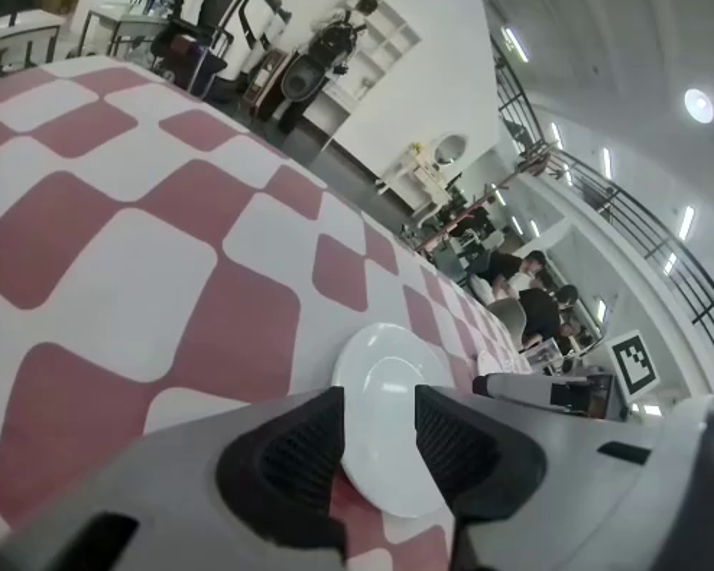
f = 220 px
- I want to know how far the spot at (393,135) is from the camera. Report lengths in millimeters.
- ~2830 mm.
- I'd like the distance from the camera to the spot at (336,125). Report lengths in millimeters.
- ~2709 mm.
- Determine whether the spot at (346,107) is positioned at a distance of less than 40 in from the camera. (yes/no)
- No.
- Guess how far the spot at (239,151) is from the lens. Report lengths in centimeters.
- ~20.1 cm.
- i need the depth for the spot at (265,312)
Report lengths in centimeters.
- ~13.8 cm.
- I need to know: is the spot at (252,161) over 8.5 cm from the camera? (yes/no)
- Yes.
